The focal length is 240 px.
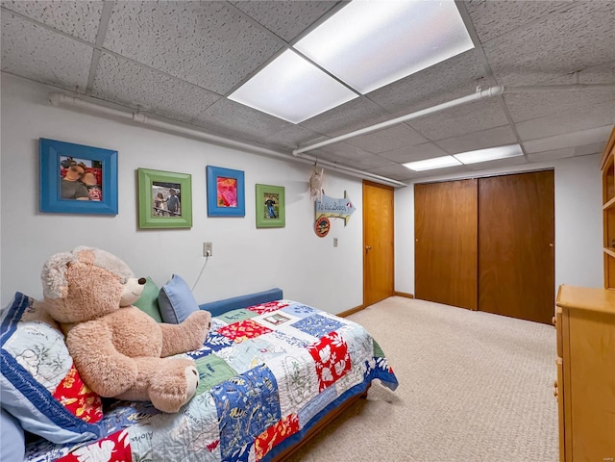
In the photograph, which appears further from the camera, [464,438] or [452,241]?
[452,241]

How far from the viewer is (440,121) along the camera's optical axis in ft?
6.80

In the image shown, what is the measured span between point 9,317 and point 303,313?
68.4 inches

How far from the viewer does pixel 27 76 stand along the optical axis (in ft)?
4.73

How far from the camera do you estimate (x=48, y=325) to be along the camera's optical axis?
41.8 inches

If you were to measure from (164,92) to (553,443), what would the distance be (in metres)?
3.34

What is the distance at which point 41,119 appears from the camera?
152cm

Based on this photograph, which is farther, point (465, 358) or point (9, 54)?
point (465, 358)

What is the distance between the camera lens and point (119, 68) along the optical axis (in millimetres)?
1381

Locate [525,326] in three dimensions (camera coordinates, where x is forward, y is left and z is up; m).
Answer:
(3.27, -2.91, -1.28)

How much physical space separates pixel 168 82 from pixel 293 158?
1.52 meters

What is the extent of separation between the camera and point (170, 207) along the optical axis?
202 centimetres

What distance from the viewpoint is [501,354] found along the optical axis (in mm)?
2572

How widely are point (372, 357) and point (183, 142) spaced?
2371mm

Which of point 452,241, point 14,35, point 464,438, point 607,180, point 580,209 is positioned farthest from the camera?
point 452,241

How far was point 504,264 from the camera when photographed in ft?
11.9

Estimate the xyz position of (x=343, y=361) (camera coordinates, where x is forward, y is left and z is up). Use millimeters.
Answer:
(1689, -249, -901)

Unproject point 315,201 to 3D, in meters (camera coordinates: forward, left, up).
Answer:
(3.24, -0.11, 0.39)

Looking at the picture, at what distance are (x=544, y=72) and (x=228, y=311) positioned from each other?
9.32ft

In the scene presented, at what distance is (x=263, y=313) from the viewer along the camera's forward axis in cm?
221

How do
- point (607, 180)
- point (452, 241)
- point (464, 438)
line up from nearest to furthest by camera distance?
1. point (464, 438)
2. point (607, 180)
3. point (452, 241)

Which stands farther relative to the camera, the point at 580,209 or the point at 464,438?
the point at 580,209

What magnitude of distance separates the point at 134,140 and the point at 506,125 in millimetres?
3102
